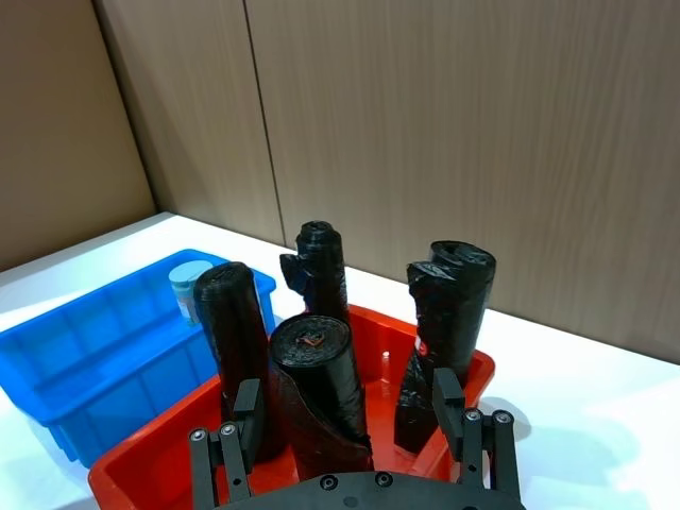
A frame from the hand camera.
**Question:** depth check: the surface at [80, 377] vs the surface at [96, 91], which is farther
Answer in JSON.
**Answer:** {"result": "surface at [96, 91]"}

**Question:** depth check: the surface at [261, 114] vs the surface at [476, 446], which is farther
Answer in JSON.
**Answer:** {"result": "surface at [261, 114]"}

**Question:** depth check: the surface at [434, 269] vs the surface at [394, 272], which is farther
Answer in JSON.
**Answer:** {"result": "surface at [394, 272]"}

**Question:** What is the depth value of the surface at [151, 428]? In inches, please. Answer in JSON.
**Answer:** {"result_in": 11.4}

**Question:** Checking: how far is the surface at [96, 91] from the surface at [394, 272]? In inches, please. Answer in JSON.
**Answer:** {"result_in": 26.3}

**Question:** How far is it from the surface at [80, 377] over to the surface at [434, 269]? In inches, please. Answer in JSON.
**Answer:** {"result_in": 15.5}

